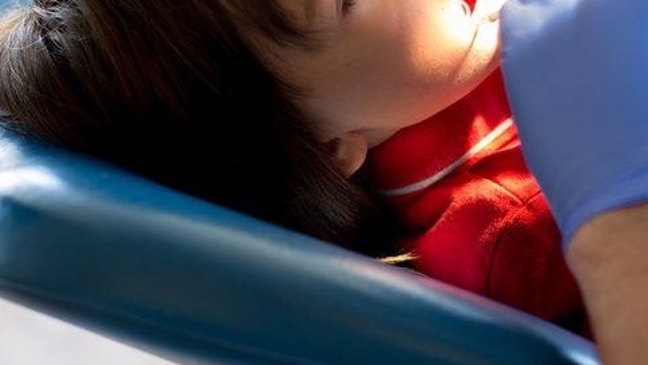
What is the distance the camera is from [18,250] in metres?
0.88

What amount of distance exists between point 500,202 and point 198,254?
0.28m

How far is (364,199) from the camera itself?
1134mm

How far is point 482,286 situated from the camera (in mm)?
1046

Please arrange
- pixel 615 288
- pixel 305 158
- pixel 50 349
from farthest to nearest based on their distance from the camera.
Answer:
1. pixel 50 349
2. pixel 305 158
3. pixel 615 288

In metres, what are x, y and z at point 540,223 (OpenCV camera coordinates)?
(0.16, 0.03, 1.05)

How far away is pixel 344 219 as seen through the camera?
43.6 inches

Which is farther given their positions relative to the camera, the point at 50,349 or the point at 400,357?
the point at 50,349

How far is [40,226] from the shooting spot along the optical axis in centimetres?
89

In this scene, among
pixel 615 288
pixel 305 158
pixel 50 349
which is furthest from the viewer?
pixel 50 349

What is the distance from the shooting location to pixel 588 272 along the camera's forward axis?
808 millimetres

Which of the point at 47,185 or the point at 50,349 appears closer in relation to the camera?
the point at 47,185

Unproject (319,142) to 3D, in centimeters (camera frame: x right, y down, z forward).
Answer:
(0, -3, 108)

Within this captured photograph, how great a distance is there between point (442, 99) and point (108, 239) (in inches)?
12.7

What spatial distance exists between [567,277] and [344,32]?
241mm

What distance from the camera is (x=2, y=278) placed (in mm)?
883

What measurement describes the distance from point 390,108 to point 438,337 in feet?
0.91

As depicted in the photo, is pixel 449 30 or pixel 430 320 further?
pixel 449 30

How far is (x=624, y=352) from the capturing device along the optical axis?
77 cm

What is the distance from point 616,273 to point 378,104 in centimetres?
32

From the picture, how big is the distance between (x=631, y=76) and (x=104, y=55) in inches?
14.8

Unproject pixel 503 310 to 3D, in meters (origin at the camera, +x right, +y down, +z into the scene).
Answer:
(0.11, 0.08, 0.88)

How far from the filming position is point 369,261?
89 cm
